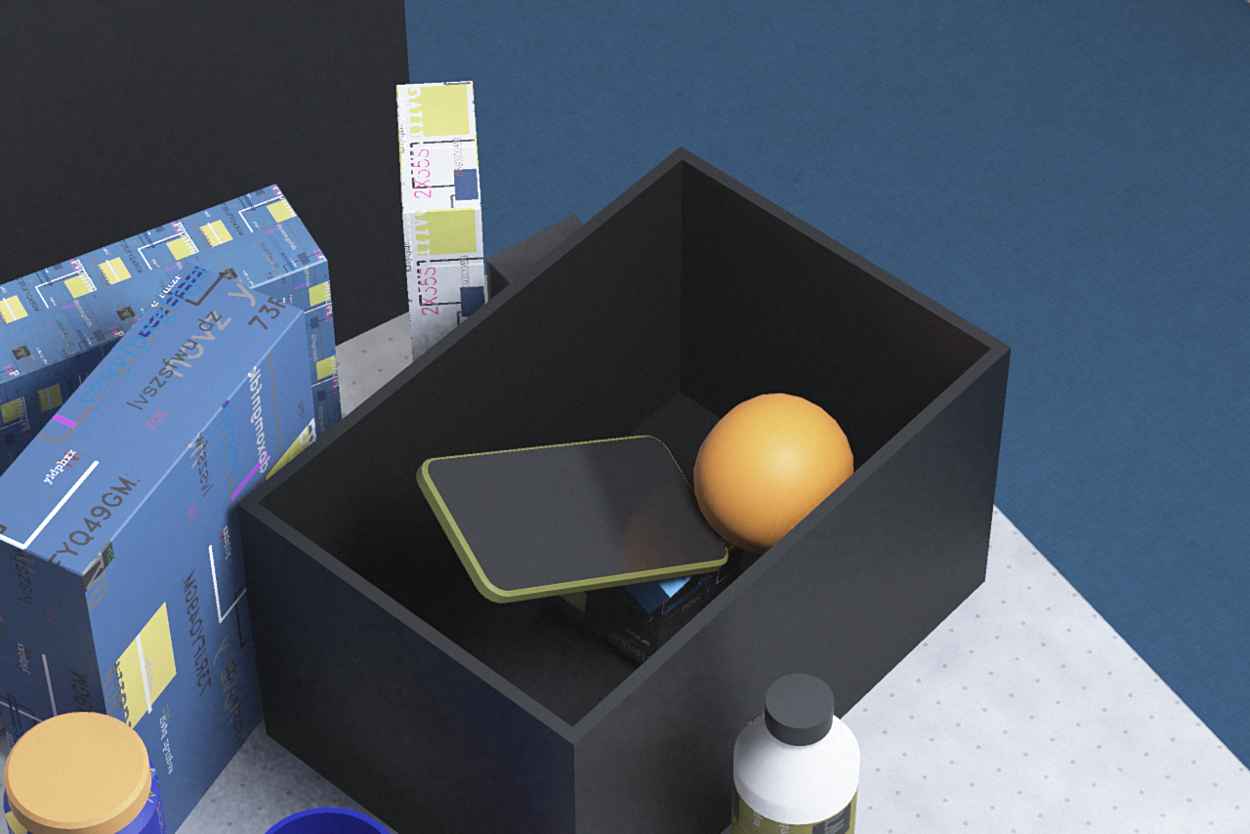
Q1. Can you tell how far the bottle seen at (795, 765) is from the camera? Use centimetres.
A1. 161 centimetres

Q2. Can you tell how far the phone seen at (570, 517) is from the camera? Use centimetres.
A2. 166 centimetres

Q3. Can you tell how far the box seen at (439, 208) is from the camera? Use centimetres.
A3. 173 centimetres

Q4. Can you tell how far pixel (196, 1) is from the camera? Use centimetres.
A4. 217 centimetres

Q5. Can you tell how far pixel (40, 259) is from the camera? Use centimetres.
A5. 223 centimetres

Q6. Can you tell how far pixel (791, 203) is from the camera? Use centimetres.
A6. 331 centimetres

